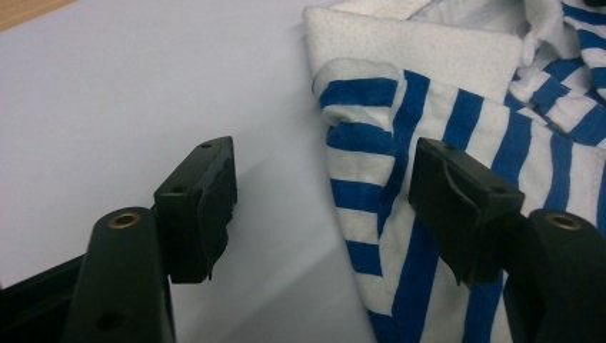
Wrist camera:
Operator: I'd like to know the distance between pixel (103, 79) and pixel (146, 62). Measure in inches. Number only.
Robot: 0.7
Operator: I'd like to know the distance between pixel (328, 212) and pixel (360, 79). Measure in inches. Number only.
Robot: 1.8
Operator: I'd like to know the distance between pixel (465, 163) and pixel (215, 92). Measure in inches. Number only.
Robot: 3.7
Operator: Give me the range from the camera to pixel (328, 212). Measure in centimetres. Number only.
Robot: 10.5
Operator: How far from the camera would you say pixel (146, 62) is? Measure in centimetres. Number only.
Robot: 12.9
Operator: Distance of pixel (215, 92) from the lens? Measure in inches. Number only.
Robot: 4.9
